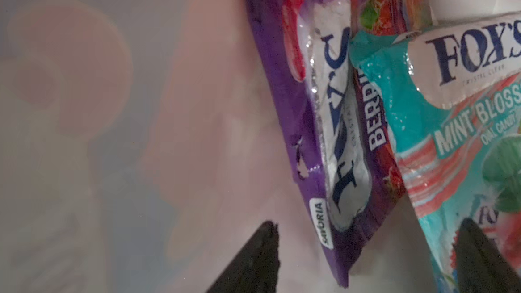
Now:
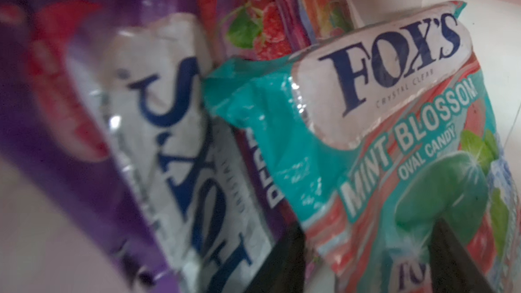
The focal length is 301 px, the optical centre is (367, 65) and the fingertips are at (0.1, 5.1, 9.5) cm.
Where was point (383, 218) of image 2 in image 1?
[473, 169]
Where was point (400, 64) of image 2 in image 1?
[480, 55]
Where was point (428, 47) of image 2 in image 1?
[502, 46]
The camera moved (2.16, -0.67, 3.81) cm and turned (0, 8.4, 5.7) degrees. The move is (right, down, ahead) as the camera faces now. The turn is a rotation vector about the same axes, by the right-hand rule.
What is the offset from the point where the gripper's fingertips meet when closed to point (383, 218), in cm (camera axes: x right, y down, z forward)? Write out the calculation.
Match in image 1: (473, 169)
Lens distortion: small
With the camera's turn undone = (473, 169) rotated by (0, -8.4, -5.7) degrees = (435, 156)
Shift in y = 156 - 218 = -62 px
Pixels from centre = 156 - 65 = 91 px
Depth = (focal length * move down - pixels from centre * move ahead) / shift = (301 * (-0.67) - 91 * 3.81) / (-62) = (-201.67 - 346.71) / (-62) = -548.38 / (-62) = 8.8 cm
Right of the camera: about 0.5 cm
Down from the camera: about 4.2 cm
Offset = (right, down, depth) - fingertips = (0.5, 4.2, 8.8) - (0.1, 5.1, 9.5) = (0.4, -0.9, -0.7) cm
If I closed now, would that point be between the fingertips? maybe
